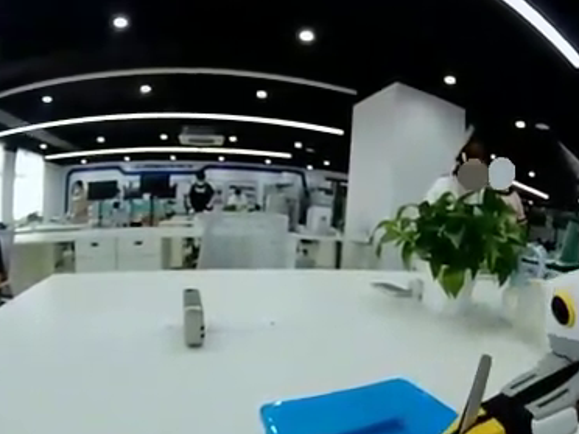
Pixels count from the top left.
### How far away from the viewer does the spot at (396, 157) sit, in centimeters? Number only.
309

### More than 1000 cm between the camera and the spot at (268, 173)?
no

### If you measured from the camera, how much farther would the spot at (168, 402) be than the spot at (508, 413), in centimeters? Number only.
17

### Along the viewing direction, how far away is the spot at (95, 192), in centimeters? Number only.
466

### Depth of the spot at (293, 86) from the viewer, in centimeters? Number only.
415

